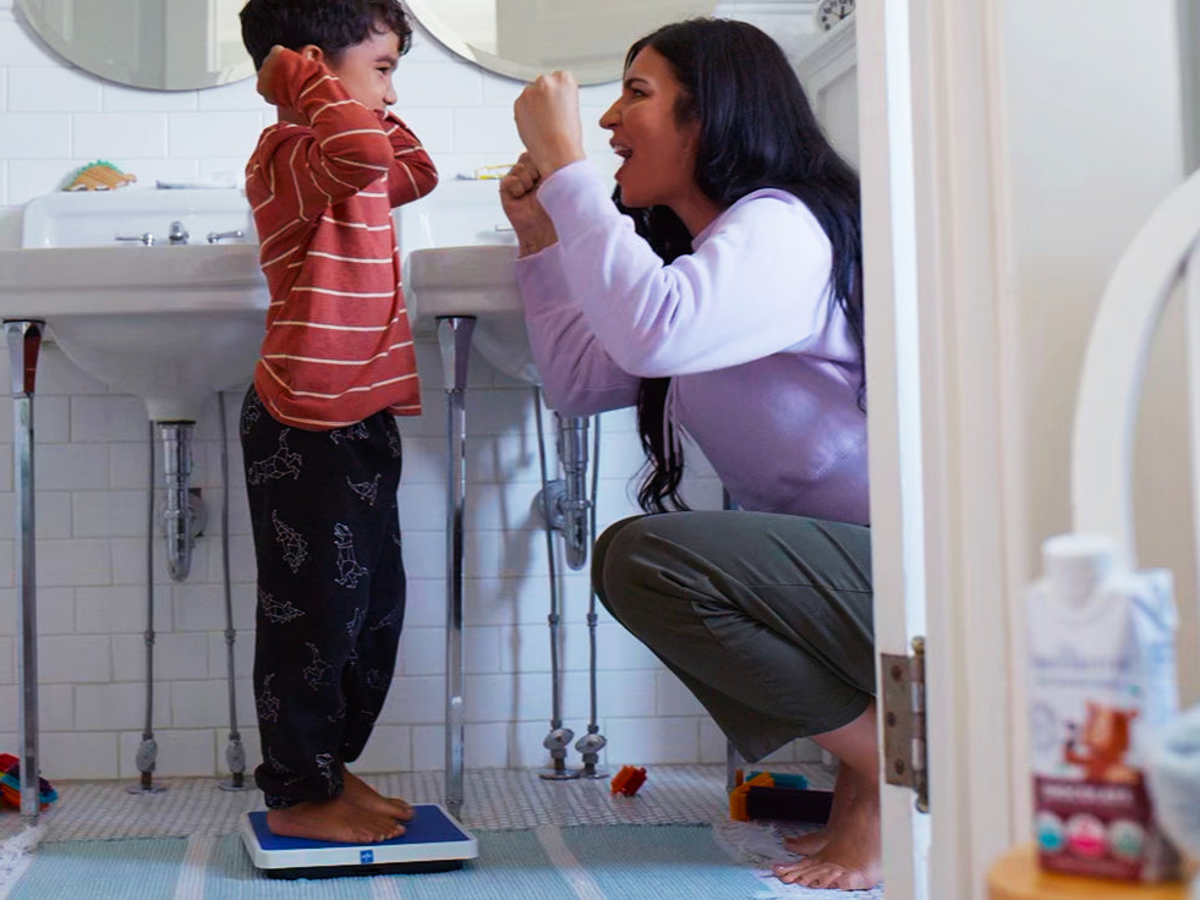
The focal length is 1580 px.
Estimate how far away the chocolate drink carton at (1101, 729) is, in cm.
70.6
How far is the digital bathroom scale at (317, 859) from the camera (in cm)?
201.4
